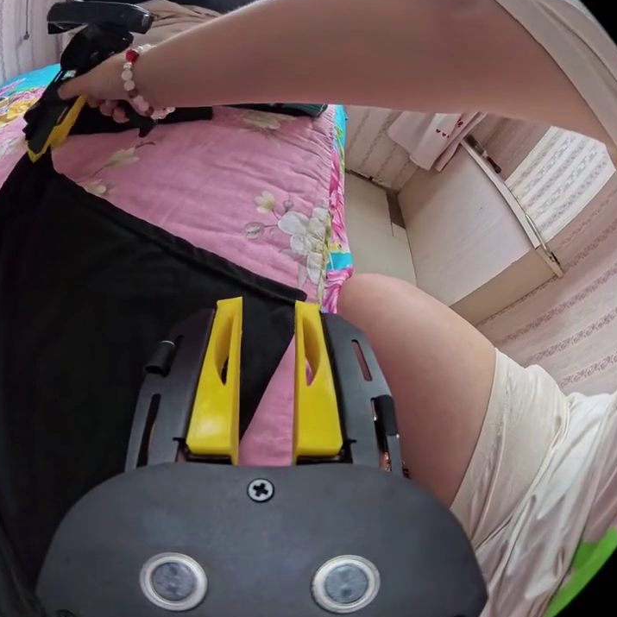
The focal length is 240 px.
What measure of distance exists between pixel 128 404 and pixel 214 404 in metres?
0.155

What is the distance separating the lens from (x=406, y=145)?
4.318ft

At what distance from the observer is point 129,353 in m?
0.172

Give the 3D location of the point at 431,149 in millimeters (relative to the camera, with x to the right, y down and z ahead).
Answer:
(771, -926, 1181)

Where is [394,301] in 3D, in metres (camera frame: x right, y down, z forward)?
(0.115, -0.009, 0.316)

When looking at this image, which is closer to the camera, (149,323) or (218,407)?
(218,407)

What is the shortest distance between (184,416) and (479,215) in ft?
4.408

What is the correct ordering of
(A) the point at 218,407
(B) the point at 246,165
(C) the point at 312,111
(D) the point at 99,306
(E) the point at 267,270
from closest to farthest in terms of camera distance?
(A) the point at 218,407, (D) the point at 99,306, (E) the point at 267,270, (B) the point at 246,165, (C) the point at 312,111

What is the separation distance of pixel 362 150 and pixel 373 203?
0.381 meters

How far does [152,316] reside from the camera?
19.3 centimetres

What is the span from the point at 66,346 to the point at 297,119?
0.635m

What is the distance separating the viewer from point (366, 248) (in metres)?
1.385

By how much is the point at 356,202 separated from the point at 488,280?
3.269ft

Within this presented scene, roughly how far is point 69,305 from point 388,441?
0.273 metres

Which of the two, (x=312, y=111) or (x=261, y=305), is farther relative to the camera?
(x=312, y=111)

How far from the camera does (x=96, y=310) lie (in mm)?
171

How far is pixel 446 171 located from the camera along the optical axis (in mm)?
1230

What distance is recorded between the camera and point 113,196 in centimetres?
22.8

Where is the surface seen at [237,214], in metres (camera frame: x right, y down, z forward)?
(-0.087, -0.119, 0.281)

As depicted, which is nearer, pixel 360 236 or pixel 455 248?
pixel 455 248

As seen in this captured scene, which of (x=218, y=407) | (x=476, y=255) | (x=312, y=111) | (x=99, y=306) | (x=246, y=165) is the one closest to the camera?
(x=218, y=407)

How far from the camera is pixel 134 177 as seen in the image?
251 mm

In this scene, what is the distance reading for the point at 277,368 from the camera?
21.2 cm
